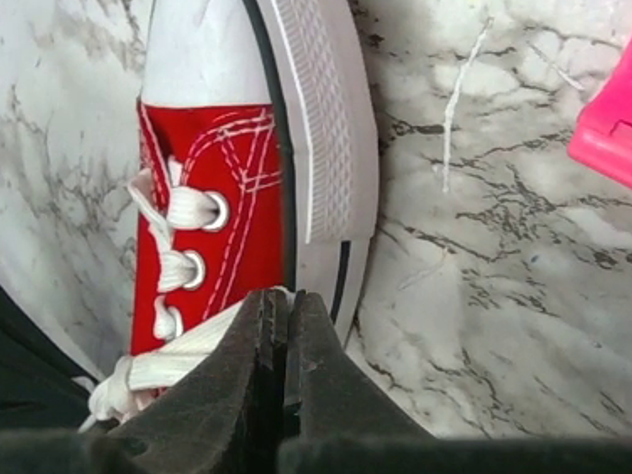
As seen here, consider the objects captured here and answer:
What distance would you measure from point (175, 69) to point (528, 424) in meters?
0.124

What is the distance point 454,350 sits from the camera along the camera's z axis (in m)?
0.184

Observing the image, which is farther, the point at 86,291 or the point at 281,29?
the point at 86,291

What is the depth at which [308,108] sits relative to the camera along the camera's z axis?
0.575 feet

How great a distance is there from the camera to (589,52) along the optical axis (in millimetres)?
154

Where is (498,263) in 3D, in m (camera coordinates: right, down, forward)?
(0.043, 0.006, 0.173)

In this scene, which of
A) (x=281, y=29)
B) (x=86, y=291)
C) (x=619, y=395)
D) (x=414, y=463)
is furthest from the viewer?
(x=86, y=291)

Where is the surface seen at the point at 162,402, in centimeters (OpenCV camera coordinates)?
(-1.9, 2.0, 9.0)

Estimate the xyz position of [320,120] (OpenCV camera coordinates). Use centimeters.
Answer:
(0.1, -2.8, 17.7)

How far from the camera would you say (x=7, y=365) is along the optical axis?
264mm

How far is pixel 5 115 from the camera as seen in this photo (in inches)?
16.06

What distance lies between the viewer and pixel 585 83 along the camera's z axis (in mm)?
155

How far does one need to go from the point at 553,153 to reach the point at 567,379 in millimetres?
50

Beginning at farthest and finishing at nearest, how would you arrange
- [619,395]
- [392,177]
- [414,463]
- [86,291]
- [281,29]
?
1. [86,291]
2. [392,177]
3. [281,29]
4. [619,395]
5. [414,463]

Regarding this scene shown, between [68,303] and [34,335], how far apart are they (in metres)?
0.075

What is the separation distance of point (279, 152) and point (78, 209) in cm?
19.4

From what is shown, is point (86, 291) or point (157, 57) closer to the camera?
point (157, 57)

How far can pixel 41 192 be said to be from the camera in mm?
373

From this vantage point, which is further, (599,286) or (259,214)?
(259,214)

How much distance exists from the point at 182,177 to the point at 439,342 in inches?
3.06

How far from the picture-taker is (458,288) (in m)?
0.182

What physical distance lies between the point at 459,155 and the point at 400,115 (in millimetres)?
22

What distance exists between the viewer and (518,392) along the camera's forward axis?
17.1 centimetres
